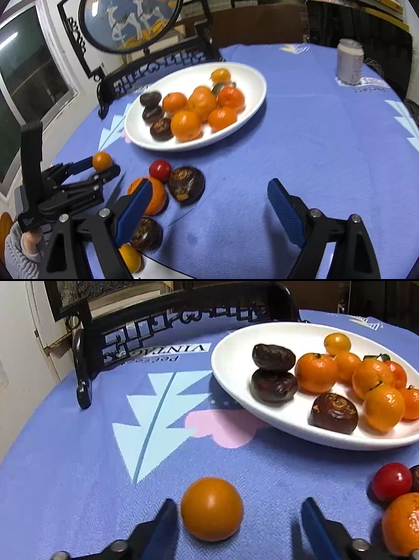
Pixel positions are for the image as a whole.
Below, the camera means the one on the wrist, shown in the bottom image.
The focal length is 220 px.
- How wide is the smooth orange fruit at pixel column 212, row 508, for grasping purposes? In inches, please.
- 1.4 in
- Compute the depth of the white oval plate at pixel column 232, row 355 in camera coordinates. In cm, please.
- 23.7 cm
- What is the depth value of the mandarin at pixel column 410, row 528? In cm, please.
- 8.9 cm
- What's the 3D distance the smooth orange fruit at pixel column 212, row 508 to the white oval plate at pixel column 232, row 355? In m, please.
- 0.186 m
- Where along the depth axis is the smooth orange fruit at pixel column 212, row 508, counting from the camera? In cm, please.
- 10.8 cm
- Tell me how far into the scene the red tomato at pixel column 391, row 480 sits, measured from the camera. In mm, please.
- 121 mm
